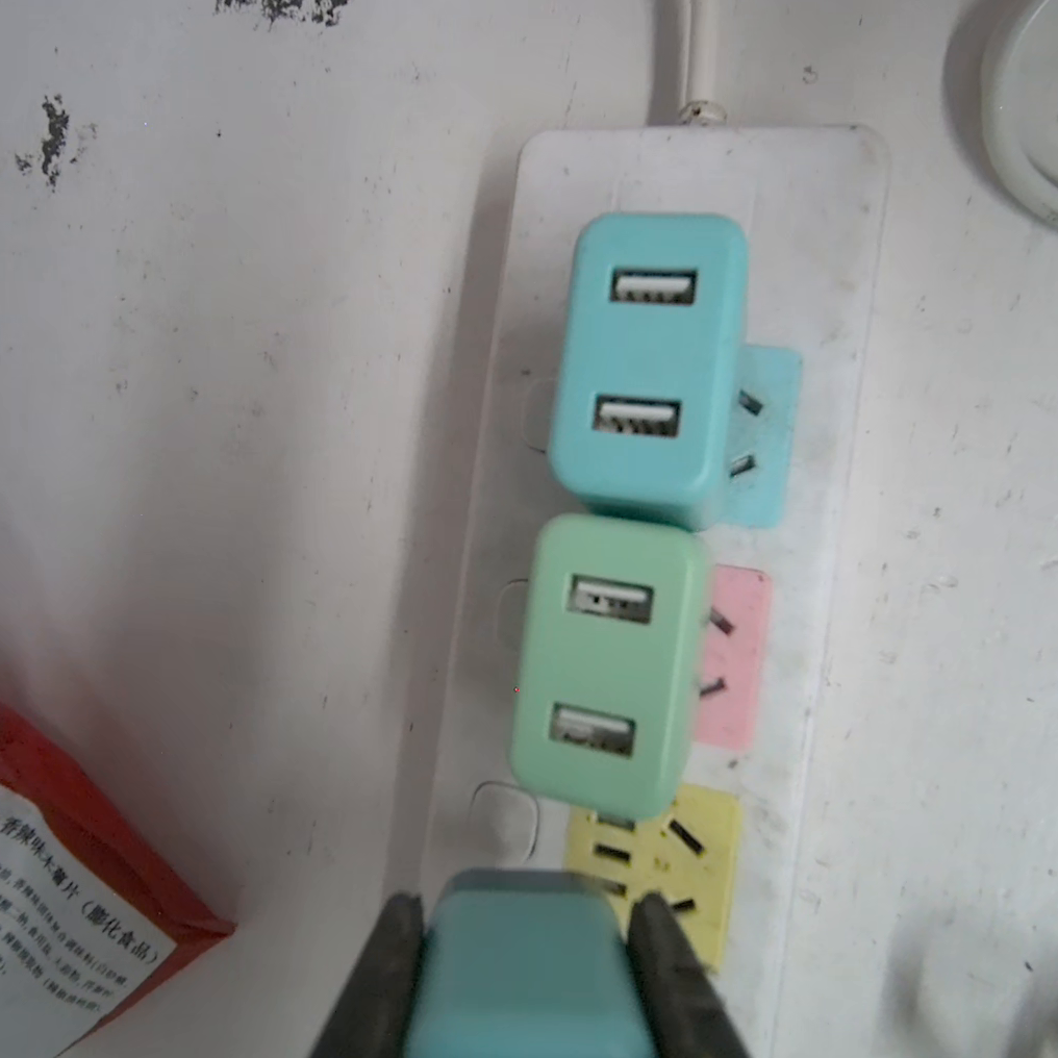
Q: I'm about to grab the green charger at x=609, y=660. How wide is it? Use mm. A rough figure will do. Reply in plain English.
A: I'd estimate 26 millimeters.
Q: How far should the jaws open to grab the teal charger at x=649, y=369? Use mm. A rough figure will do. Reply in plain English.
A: The teal charger at x=649, y=369: about 26 millimeters.
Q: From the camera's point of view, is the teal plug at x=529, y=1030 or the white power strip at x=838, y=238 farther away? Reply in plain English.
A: That's the white power strip.
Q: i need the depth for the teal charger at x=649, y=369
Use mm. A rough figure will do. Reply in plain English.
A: Estimated at 101 millimeters.
